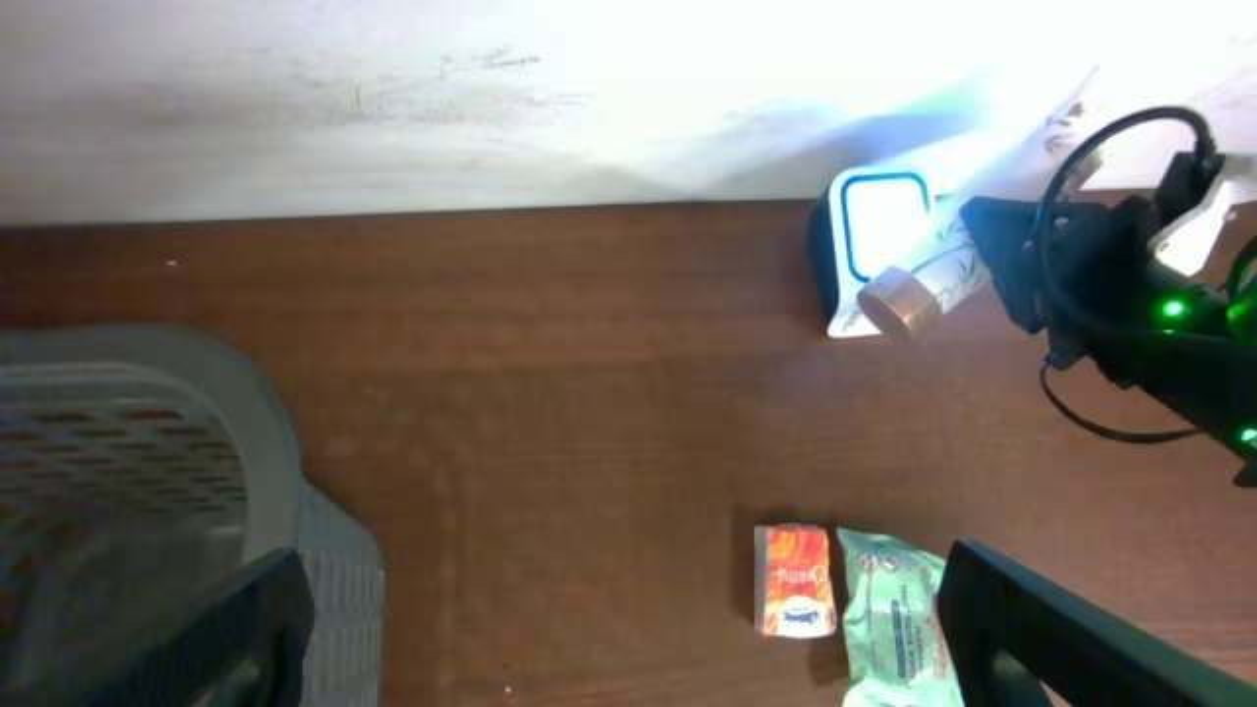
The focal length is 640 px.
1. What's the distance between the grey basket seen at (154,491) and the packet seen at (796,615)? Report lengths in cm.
~44 cm
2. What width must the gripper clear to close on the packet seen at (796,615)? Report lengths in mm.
~53 mm
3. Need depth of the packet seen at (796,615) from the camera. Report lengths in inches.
~18 in
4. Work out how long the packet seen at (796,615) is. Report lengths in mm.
~78 mm
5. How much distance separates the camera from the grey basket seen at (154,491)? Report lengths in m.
~0.40 m
